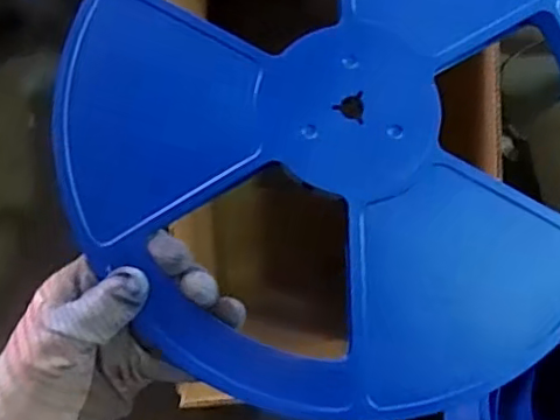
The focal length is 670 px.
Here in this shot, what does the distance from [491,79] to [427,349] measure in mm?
465

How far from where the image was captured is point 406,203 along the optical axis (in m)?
0.362

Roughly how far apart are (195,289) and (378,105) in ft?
0.461

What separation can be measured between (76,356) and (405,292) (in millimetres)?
171

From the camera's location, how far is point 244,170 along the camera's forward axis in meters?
0.365

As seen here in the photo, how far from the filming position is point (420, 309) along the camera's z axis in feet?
1.173

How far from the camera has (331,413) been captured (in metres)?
0.350

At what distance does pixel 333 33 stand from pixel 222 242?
899 mm

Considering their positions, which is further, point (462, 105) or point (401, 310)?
point (462, 105)

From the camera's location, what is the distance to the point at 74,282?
1.213 ft

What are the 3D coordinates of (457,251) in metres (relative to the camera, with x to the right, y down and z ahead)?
(0.097, 0.022, 0.363)

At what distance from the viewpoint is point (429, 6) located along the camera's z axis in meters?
0.381

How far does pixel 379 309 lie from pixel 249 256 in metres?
0.924

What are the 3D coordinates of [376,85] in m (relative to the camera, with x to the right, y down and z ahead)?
(0.055, -0.070, 0.372)

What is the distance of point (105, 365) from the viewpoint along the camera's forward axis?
0.378 metres

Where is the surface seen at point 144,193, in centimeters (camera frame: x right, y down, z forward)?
(-7.3, -1.0, 36.6)

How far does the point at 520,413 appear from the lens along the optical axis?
0.453 metres

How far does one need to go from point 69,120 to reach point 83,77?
26mm

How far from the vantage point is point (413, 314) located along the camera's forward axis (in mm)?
357

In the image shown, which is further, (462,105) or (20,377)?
(462,105)
